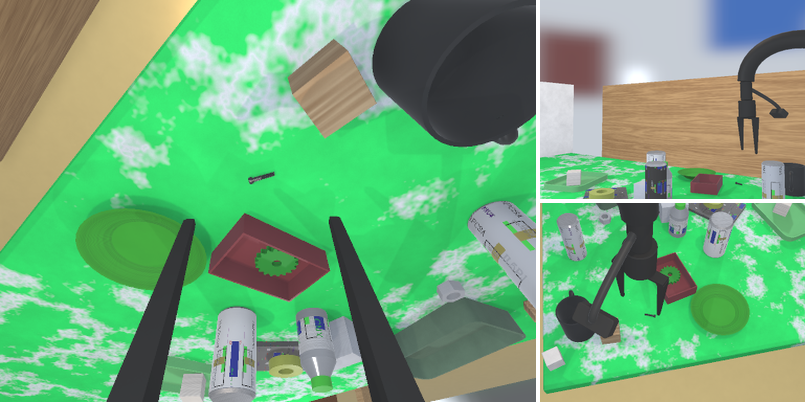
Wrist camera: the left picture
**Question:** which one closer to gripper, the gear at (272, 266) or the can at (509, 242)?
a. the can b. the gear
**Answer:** b. the gear

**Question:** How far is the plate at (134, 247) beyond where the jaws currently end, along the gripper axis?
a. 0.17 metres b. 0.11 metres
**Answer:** b. 0.11 metres

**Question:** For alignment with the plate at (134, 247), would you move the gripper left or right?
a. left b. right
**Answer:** a. left

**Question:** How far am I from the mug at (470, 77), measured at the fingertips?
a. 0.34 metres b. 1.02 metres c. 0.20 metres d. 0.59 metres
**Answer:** c. 0.20 metres

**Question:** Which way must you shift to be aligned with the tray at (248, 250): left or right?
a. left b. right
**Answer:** a. left

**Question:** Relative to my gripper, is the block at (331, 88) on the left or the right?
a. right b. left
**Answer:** a. right

